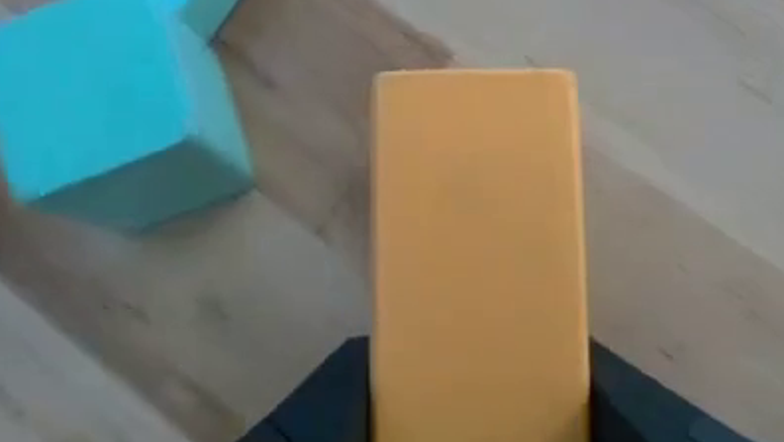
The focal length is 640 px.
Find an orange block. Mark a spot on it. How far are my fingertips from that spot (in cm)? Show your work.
Where the fingertips would meet: pixel (462, 364), depth ~ 10.9 cm
Orange block: pixel (478, 341), depth ~ 8.3 cm
Forward = object depth - fingertip depth = 8.3 - 10.9 = -2.6 cm
Right of the fingertips ~ 0.0 cm
Down from the fingertips ~ -0.7 cm
Total distance = sqrt(forward**2 + right**2 + down**2) = sqrt((-2.6)**2 + 0.0**2 + (-0.7)**2) = 2.7 cm
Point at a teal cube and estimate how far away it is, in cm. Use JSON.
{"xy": [121, 147], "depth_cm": 9.7}
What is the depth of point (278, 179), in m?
0.127
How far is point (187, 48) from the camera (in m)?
0.109
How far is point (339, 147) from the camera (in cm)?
12.6
